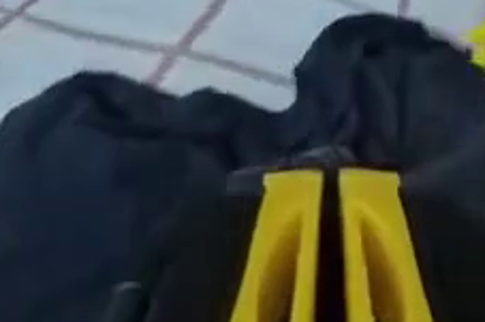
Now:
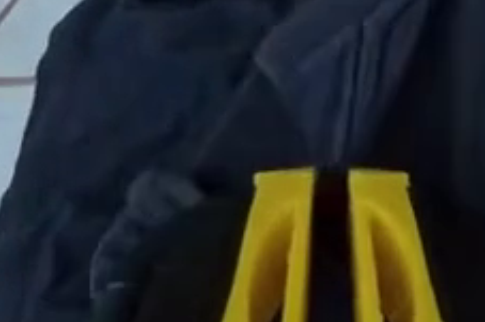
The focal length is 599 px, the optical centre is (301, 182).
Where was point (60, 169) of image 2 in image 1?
out of view
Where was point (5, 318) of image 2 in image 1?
out of view
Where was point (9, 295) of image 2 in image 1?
out of view
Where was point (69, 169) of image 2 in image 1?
out of view
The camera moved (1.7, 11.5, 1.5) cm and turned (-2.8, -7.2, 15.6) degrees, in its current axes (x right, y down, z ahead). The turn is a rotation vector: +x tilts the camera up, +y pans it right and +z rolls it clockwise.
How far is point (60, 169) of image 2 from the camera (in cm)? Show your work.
Same point in image 1: out of view, so can't triangulate
Depth by eye ≈ 40.4 cm
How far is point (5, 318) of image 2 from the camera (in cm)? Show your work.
Same point in image 1: out of view, so can't triangulate
Depth by eye ≈ 32.8 cm
